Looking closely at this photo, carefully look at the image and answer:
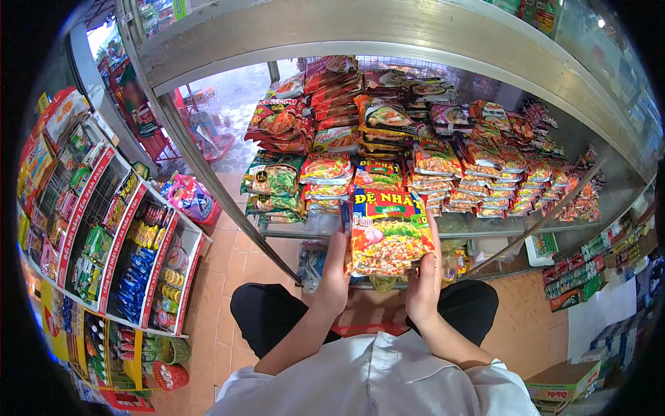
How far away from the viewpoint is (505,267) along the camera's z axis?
1.057 meters

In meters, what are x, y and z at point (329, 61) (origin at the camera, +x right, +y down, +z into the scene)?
(-0.049, -0.427, 0.525)

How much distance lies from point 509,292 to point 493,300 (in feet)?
2.774

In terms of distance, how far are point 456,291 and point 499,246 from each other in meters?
0.645

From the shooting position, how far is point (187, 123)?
1.379 m

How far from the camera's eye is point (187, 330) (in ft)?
3.203

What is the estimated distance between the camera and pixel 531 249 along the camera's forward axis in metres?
1.106

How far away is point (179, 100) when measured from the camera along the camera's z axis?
1.369 meters

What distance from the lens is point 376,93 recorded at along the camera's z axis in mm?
536

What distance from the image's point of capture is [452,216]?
39.35 inches

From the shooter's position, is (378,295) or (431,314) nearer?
(431,314)

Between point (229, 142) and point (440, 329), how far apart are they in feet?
7.407

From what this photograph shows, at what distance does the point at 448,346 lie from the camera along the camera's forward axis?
27.1 centimetres

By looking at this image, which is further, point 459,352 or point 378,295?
point 378,295

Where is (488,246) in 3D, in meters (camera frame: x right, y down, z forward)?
(0.784, 0.219, 0.973)

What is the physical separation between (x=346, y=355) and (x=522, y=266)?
4.784 ft

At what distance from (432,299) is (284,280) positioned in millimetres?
1032

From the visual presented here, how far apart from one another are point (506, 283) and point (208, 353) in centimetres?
196.7

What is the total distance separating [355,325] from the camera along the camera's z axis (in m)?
1.041

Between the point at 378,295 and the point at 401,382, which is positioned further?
the point at 378,295

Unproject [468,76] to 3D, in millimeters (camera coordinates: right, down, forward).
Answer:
(765, -814, 986)
